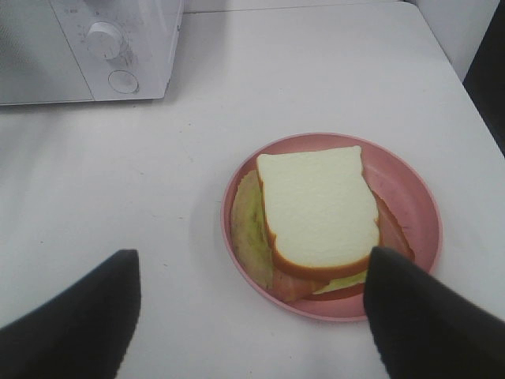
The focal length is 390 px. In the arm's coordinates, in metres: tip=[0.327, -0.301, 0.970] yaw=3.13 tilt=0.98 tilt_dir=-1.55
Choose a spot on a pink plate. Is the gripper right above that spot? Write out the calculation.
Pink plate: pixel (410, 198)
Where the gripper would land: below the image
Offset right in the image ≈ 0.159 m
Offset up in the image ≈ 0.171 m
Image right, in the arm's axes = (cos(yaw), sin(yaw)) = (cos(3.13), sin(3.13)) = (-1.000, 0.012)
Image up, in the arm's axes = (-sin(yaw), cos(yaw)) = (-0.012, -1.000)
Move = offset right × image right + offset up × image up = 0.159 × (-1.000, 0.012) + 0.171 × (-0.012, -1.000) = (-0.161, -0.169) m
Goal = tip + move = (0.327, -0.301) + (-0.161, -0.169) = (0.166, -0.470) m
Distance to move = √((-0.161)² + (-0.169)²) = 0.233 m
Lined up (within 0.02 m)? 0.233 ≥ 0.02, so no
